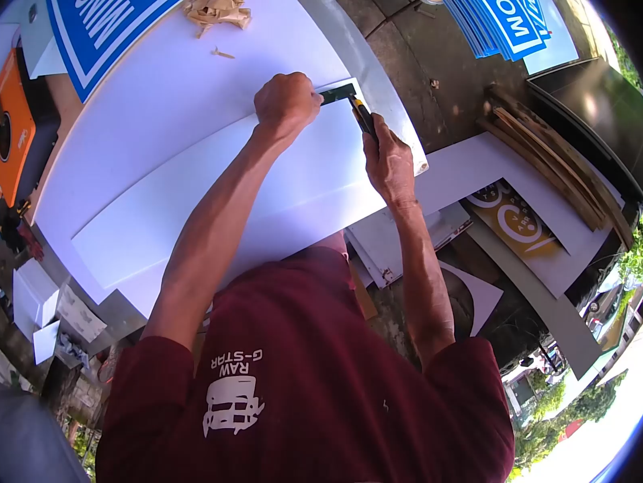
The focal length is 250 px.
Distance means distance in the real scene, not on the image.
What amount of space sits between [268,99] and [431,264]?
0.337m

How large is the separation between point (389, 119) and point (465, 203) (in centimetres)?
86.8

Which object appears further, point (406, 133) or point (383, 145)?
point (406, 133)

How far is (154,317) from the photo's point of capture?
0.677ft

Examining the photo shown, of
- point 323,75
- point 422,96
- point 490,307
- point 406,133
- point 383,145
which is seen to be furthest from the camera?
point 422,96

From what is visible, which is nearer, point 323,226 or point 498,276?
point 323,226

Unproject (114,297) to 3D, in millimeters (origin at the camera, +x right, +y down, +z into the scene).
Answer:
(-745, 200, 641)

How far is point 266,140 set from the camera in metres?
0.276

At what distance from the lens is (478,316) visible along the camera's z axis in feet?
2.547

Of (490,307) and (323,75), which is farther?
(490,307)

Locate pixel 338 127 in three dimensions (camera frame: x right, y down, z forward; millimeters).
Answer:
(38, -230, 462)

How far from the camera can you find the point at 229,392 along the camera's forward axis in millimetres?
179

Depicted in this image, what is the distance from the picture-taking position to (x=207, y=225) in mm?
254

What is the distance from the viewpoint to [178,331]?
0.683ft

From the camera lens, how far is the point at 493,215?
3.209 ft

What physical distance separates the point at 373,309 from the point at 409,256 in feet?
2.554

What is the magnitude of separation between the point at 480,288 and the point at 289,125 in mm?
960

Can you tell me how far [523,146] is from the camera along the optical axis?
3.217 ft

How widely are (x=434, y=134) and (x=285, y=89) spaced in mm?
1122

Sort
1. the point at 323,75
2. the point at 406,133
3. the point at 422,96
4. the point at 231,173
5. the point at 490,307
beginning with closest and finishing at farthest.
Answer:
the point at 231,173
the point at 323,75
the point at 406,133
the point at 490,307
the point at 422,96

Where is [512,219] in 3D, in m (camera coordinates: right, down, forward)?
(0.902, -0.111, 0.902)

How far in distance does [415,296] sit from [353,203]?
0.779ft

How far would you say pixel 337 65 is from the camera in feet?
1.213
